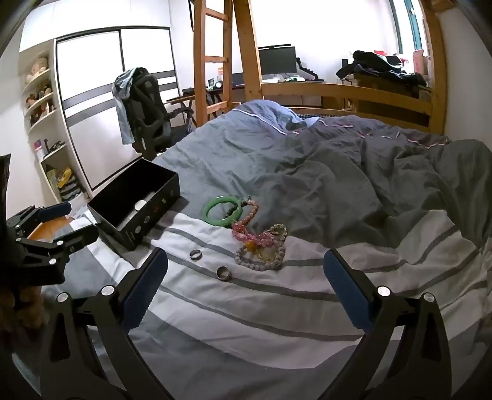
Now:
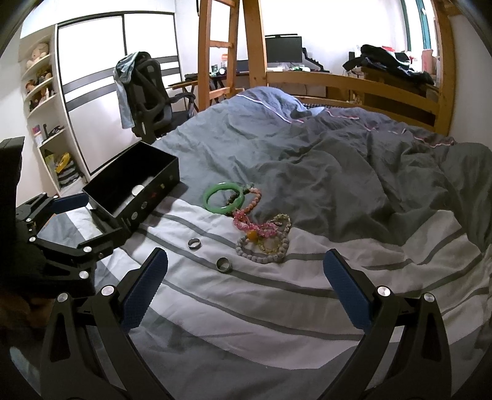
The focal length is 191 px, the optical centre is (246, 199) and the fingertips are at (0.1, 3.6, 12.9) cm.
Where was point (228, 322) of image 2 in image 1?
[228, 327]
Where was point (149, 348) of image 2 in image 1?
[152, 353]
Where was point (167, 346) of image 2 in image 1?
[170, 351]
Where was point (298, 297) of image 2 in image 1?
[295, 300]
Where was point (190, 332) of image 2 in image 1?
[192, 336]
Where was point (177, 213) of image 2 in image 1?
[179, 226]
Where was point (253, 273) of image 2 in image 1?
[252, 280]
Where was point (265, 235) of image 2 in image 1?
[262, 244]
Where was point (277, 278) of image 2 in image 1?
[275, 284]
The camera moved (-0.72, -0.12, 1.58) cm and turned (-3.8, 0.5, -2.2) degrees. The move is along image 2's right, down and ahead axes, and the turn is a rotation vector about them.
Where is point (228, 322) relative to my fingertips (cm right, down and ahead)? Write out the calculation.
Same point in image 1: (228, 327)
Lens distortion: too large to triangulate
Depth ~ 17.6 cm
Right of the camera ~ -2.0 cm
Down from the camera ~ 13.5 cm
Offset = (right, down, depth) - fingertips = (-2.0, 13.5, 17.6) - (0.1, 3.6, 12.9) = (-2.1, 9.9, 4.7) cm
Between the fingers? no
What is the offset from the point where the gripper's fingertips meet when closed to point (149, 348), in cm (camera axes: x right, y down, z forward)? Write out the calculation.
Same point in image 1: (152, 353)
Lens distortion: too large to triangulate
Depth ~ 14.4 cm
Right of the camera ~ -11.0 cm
Down from the camera ~ 17.0 cm
Offset = (right, down, depth) - fingertips = (-11.0, 17.0, 14.4) - (0.1, 3.6, 12.9) = (-11.1, 13.4, 1.5) cm
Between the fingers? no
